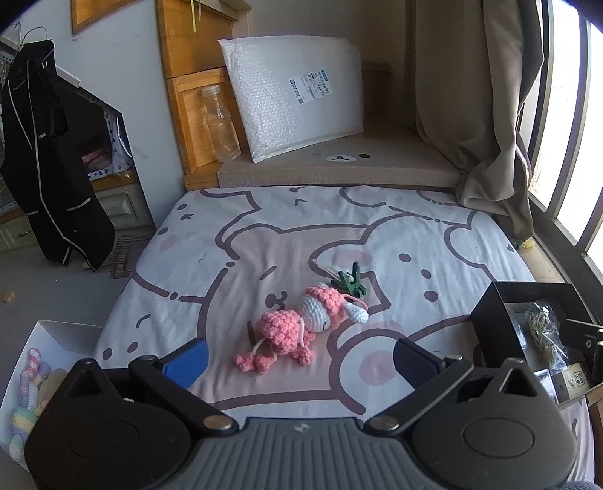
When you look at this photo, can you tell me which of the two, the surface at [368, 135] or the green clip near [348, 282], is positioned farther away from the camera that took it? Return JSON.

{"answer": "surface at [368, 135]"}

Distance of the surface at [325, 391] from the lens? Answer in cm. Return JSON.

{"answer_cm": 27.8}

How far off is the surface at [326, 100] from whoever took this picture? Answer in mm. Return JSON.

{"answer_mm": 629}

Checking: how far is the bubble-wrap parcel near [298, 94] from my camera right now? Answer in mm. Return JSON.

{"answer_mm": 579}

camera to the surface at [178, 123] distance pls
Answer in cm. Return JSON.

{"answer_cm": 49.6}

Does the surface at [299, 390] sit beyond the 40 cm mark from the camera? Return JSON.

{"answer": false}

